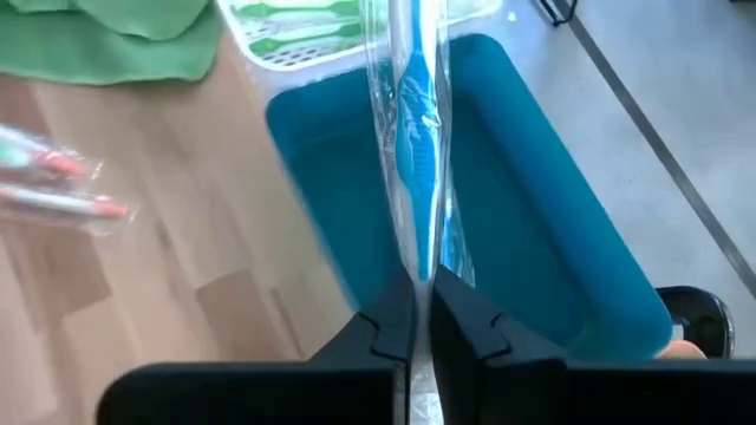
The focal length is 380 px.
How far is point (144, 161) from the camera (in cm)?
27.0
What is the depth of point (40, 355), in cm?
22.5
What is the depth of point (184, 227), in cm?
26.4
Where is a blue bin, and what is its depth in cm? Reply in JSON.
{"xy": [558, 270], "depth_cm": 31.3}
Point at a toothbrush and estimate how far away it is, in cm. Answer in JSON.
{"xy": [408, 57], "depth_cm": 10.7}
